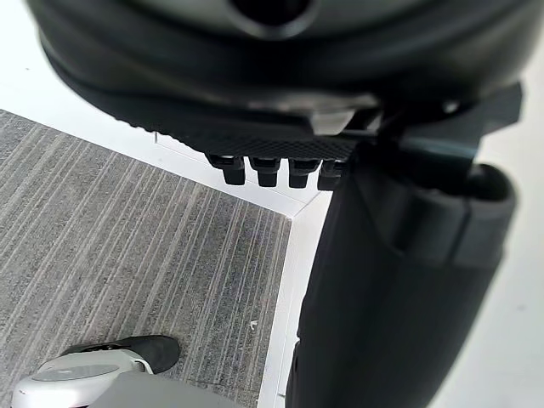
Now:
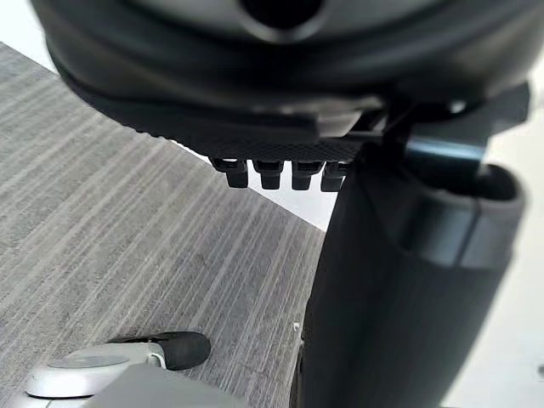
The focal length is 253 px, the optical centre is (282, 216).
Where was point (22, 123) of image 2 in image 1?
out of view
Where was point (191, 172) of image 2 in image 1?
[104, 171]
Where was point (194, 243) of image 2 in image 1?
[118, 256]
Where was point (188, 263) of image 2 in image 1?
[113, 281]
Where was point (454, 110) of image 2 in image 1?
moved
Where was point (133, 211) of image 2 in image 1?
[34, 231]
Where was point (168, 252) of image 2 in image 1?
[86, 273]
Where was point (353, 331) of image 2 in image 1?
on the gripper
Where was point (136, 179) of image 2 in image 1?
[32, 192]
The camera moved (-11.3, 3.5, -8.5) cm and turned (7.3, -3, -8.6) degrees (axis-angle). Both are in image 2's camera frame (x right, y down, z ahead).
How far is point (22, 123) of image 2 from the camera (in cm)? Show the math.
Match in image 1: out of view, so can't triangulate
Depth by eye ≈ 58.1 cm
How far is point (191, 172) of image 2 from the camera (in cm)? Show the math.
Match in image 1: (104, 171)
Lens distortion: small
Corrected for the turn = (104, 171) rotated by (-7.3, 3, 8.6) degrees = (132, 181)
Parallax in x = 132 - 191 = -59 px
Pixels from centre = 132 - 282 = -150 px
Depth = (focal length * move right - pixels from centre * move ahead) / parallax = (253 * (-11.3) - (-150) * (-8.5)) / (-59) = (-2858.9 - 1275) / (-59) = -4133.9 / (-59) = 70.1 cm
